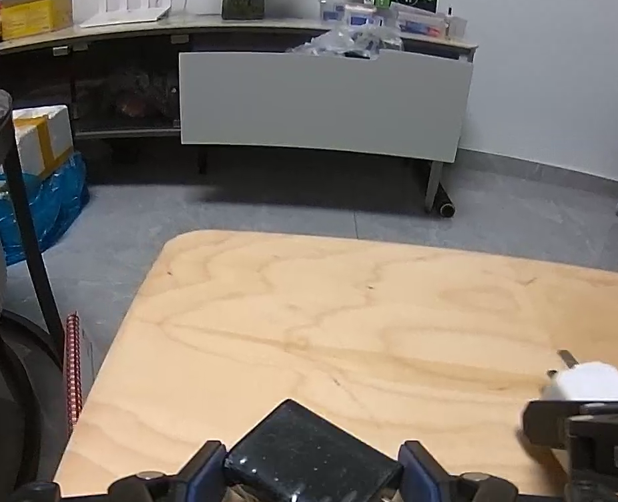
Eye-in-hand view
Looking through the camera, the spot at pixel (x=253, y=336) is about 195 mm away.
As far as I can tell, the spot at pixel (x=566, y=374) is 155 mm from the camera.
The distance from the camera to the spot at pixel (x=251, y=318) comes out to 206 mm.
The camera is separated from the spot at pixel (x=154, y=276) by 229 mm.
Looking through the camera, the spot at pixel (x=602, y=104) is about 1159 mm away.
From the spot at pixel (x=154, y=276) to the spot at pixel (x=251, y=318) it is 57 mm.
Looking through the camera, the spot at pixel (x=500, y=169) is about 1303 mm away.
